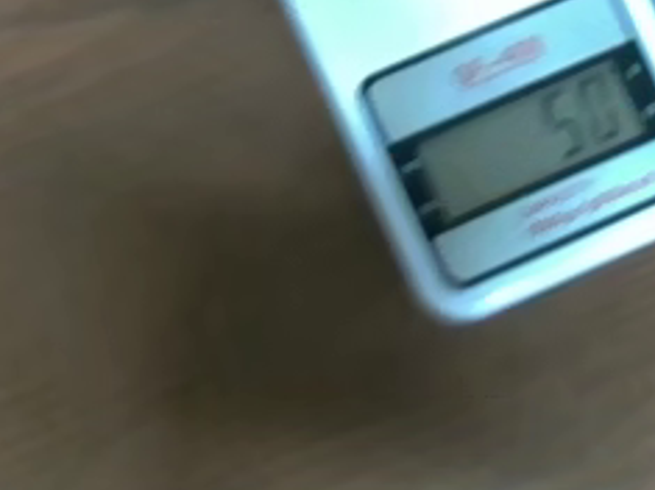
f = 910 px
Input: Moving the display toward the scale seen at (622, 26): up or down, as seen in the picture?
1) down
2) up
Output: 2) up
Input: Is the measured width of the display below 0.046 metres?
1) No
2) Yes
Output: 2) Yes
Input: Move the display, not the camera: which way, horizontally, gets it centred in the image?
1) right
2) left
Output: 2) left
